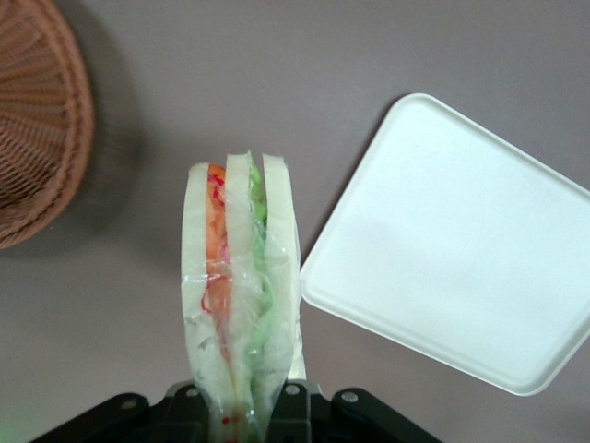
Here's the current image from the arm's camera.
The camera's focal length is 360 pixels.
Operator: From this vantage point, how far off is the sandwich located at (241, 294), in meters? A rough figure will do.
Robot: 0.12
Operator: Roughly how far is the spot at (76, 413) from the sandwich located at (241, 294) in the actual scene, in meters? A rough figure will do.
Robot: 0.49
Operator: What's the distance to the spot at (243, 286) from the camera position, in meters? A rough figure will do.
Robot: 0.12
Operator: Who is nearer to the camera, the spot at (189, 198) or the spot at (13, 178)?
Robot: spot at (189, 198)
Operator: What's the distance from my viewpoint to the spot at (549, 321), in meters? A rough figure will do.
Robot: 0.46
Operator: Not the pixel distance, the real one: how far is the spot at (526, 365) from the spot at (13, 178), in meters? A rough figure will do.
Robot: 0.65
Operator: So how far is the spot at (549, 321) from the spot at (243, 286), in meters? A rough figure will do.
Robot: 0.50
